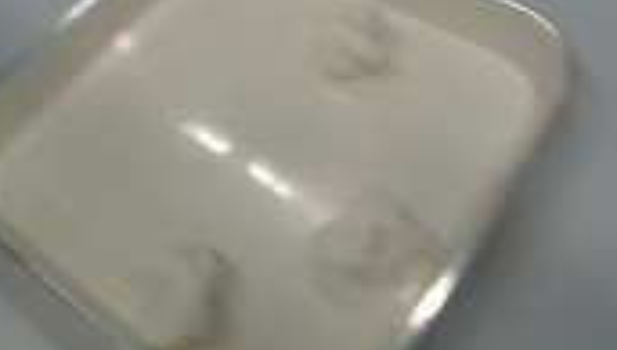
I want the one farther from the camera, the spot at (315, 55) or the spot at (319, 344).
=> The spot at (315, 55).
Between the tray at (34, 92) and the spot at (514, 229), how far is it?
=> 6.1 inches.
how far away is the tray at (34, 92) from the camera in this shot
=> 9.9 inches.
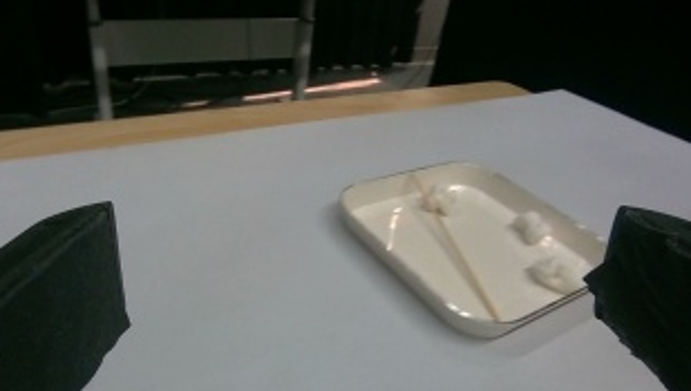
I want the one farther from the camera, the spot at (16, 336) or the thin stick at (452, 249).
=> The thin stick at (452, 249).
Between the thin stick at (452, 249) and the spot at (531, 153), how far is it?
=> 8.4 inches.
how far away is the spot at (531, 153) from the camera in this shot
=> 19.7 inches.
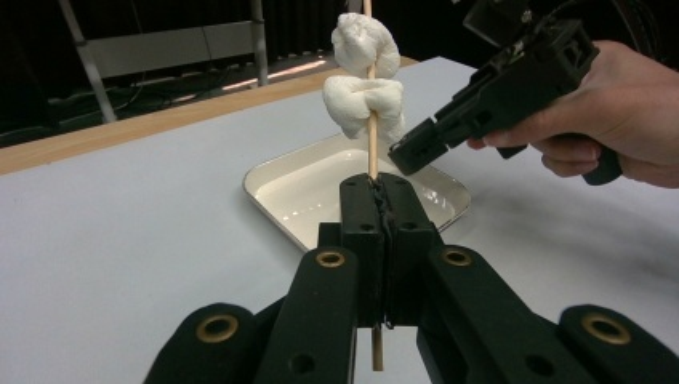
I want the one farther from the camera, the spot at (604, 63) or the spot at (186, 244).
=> The spot at (186, 244).
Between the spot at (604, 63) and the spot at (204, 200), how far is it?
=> 11.8 inches.
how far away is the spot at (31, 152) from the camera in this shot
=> 14.6 inches.
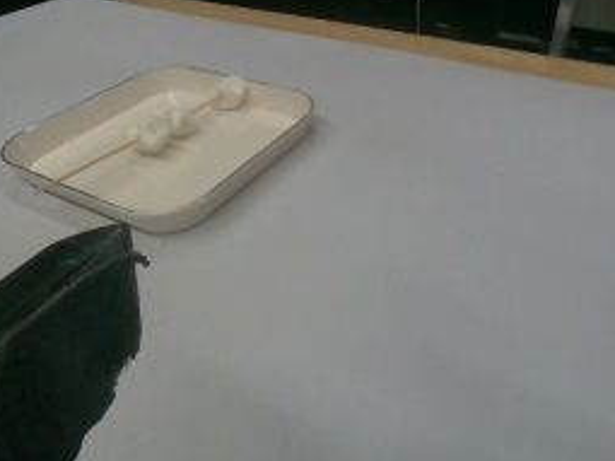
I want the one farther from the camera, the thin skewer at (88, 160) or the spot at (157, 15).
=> The spot at (157, 15).
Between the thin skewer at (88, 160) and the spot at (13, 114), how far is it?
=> 4.3 inches.
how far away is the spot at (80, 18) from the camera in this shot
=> 22.8 inches.
